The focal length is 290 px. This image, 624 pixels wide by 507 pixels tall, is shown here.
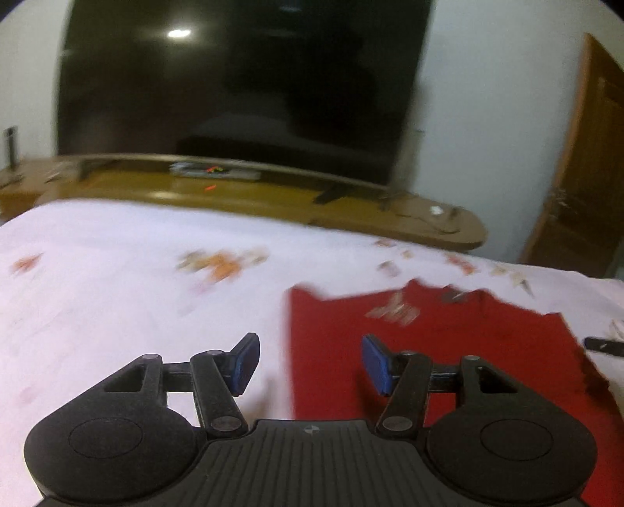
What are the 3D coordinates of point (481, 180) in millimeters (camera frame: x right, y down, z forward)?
(756, -407, 1116)

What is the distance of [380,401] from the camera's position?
0.200 m

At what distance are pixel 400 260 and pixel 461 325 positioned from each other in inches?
5.66

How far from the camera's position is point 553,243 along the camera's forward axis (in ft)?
3.742

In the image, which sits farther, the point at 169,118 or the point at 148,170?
the point at 148,170

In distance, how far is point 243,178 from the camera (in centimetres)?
83.9

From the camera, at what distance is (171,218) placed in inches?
14.50

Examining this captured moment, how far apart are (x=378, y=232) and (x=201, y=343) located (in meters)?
0.627

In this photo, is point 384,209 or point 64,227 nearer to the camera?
point 64,227

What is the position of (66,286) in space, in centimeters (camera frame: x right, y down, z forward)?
(-24.1, 1.4, 21.1)

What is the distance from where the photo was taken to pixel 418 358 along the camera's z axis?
0.099 metres

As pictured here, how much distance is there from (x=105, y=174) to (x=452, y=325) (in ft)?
3.388

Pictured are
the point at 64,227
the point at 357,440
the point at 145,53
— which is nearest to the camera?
the point at 357,440

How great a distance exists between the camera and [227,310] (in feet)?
0.844

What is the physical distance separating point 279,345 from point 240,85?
74.3 cm

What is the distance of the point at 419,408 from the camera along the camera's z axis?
0.224ft

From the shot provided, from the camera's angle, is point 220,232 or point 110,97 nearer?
point 220,232

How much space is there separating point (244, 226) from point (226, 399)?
0.344 meters

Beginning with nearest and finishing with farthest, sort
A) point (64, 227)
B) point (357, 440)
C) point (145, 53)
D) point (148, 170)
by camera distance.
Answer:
1. point (357, 440)
2. point (64, 227)
3. point (145, 53)
4. point (148, 170)

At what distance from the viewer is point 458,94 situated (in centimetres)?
91.3

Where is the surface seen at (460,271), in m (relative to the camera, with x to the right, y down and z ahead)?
(0.237, 0.001, 0.431)

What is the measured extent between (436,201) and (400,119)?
444mm

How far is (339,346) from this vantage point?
242 mm
